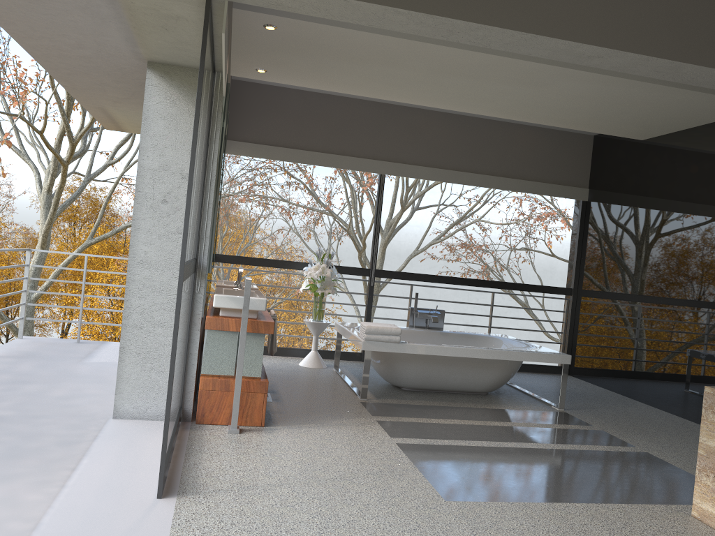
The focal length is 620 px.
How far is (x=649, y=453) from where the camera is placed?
444 cm

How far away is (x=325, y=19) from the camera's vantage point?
4.31m

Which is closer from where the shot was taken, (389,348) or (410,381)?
(389,348)

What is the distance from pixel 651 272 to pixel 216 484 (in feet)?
16.8

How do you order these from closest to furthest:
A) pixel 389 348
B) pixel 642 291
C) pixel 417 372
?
pixel 389 348, pixel 417 372, pixel 642 291

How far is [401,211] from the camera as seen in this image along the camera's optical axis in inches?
784

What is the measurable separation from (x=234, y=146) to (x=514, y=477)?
4619 mm

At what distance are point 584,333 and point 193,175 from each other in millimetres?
5937

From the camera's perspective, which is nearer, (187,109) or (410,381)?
(187,109)

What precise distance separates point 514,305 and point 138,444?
22.4 ft

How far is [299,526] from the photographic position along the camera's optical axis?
269 cm

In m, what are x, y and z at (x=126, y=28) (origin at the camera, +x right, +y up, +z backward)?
(-1.27, 1.28, -3.39)

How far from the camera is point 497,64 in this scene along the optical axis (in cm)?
478

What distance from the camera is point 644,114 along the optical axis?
577 cm

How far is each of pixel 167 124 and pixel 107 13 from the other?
91cm

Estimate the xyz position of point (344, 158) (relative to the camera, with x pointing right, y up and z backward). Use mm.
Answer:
(-147, 1178, -7029)

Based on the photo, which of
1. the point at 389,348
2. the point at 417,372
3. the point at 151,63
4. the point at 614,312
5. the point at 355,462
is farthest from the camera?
the point at 614,312

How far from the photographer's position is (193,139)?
9.26ft

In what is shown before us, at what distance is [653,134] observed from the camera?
646 cm

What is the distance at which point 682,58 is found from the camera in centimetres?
307

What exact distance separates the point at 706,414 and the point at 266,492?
2.31 metres

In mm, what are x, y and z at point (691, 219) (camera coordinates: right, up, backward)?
(3202, 406, -5933)

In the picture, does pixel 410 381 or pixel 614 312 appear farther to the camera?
pixel 614 312
